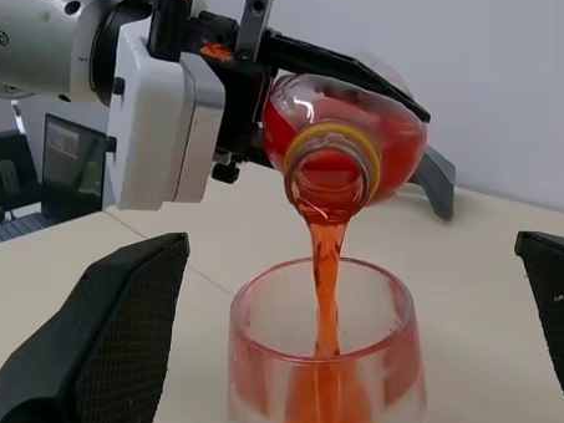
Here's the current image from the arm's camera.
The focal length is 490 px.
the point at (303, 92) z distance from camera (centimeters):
16.8
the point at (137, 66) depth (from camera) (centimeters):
15.0
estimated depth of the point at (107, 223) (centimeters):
74.0
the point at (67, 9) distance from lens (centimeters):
21.1
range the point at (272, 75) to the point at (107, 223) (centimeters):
60.0
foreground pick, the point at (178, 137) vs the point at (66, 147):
point at (178, 137)
